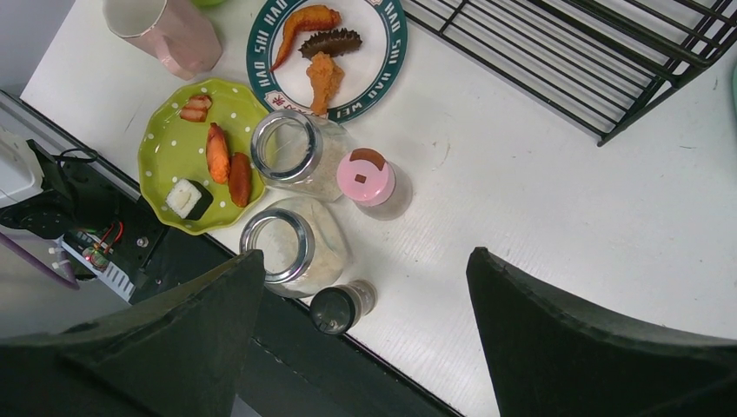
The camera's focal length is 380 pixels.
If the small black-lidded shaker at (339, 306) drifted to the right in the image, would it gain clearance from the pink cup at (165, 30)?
yes
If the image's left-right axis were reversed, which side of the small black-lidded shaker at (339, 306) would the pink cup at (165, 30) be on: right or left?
right
